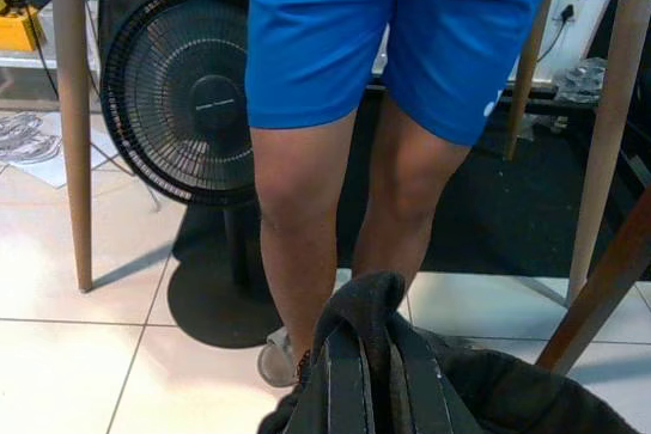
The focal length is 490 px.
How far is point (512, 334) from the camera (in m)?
0.991
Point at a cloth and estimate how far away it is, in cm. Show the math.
Location: (455, 44)
Endpoints: (247, 68), (511, 68)
Span in the image = 511 - 247 = 264 px
Physical span ≈ 28.2 cm
Depth = focal length * physical span / span in the image = 490 * 28.2 / 264 = 52.3 cm
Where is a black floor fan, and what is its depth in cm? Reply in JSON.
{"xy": [172, 96], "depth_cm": 71.4}
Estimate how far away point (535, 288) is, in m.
1.083
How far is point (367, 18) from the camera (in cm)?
47.4
